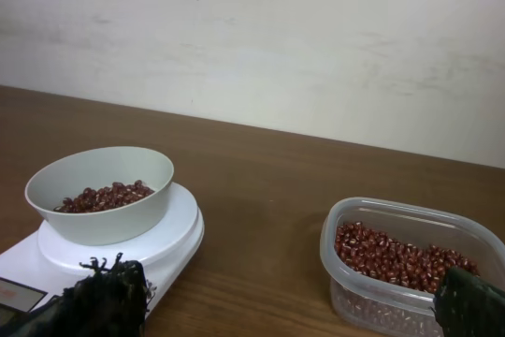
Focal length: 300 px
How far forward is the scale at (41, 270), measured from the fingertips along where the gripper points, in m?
Approx. 0.127 m.
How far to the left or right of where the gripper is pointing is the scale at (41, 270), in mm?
Left 221 mm.
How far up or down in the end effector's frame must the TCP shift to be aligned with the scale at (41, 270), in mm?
Down 118 mm.
